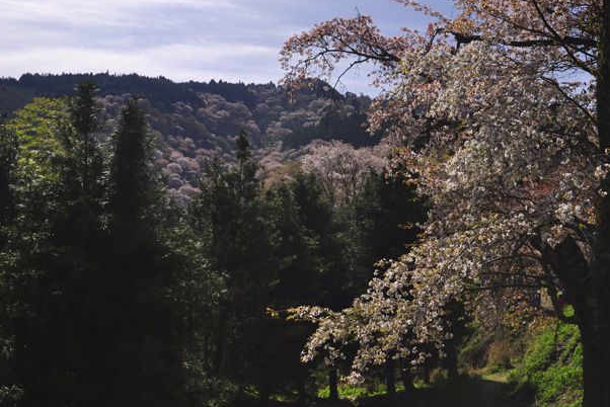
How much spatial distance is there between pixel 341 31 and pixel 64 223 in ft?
20.7

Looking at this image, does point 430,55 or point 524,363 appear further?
point 524,363

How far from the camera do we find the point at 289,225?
752 inches

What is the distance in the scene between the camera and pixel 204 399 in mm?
9754

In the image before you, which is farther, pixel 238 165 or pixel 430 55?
pixel 238 165

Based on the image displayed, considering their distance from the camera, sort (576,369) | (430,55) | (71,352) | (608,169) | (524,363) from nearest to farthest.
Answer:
(608,169), (430,55), (71,352), (576,369), (524,363)

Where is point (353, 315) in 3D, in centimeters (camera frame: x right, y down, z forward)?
(74, 172, 746)

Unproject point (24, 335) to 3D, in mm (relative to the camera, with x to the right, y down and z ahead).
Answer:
(-4689, 2220, 8372)

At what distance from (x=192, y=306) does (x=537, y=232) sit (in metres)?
6.53

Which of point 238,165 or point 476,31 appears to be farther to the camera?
point 238,165

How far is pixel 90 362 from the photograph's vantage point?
8.61m

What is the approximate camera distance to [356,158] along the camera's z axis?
162 ft

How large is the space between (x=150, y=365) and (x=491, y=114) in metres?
7.05

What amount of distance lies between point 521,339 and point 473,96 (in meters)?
22.6

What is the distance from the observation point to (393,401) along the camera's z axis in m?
19.9

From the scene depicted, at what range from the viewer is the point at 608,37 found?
585 cm

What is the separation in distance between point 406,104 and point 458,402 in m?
14.6

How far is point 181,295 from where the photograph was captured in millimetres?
9720

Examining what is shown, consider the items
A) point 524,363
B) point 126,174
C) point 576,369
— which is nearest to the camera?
point 126,174

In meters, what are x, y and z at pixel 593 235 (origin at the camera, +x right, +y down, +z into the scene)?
(3.63, 0.40, 6.04)

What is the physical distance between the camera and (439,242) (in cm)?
779

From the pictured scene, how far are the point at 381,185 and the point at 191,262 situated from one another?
11.5 meters

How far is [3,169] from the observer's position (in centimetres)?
1201
